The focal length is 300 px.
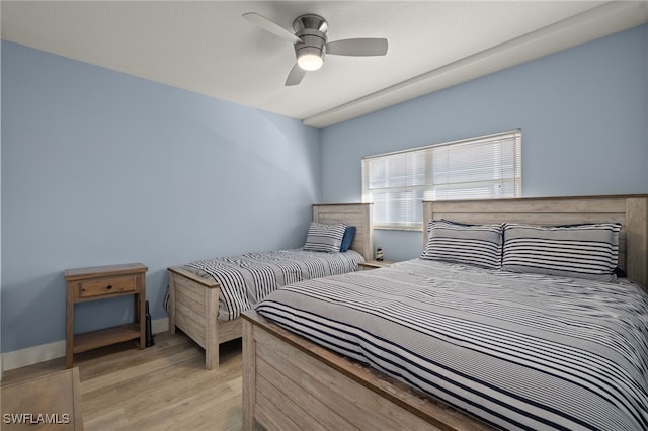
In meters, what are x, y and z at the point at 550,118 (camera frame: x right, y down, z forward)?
(1.83, -0.78, 2.43)

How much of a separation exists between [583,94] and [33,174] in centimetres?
433

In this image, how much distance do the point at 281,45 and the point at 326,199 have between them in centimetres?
245

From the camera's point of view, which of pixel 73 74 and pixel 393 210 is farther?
pixel 393 210

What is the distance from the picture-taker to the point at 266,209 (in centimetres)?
390

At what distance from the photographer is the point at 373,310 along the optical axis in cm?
124

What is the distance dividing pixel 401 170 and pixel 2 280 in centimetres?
375

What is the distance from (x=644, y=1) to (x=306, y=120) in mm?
3260

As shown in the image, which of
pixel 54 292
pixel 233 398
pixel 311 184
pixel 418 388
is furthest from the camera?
pixel 311 184

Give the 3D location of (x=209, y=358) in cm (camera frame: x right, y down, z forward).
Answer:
(-88, 110, 231)

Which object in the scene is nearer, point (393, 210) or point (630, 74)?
point (630, 74)

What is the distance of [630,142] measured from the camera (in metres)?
2.09

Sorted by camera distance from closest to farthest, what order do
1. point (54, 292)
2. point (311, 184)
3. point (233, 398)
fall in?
1. point (233, 398)
2. point (54, 292)
3. point (311, 184)

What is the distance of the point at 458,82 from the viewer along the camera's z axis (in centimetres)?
294

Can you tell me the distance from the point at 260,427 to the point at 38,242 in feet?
7.55

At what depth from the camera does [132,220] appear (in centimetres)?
287

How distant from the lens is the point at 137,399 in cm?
194

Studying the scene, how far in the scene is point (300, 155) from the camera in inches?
169

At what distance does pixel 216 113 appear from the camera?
3.43m

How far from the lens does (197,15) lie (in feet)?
6.54

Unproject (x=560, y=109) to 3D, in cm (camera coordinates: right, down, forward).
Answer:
(187, -84, 237)

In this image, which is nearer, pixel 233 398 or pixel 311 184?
pixel 233 398

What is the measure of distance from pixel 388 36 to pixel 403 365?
2.25 meters
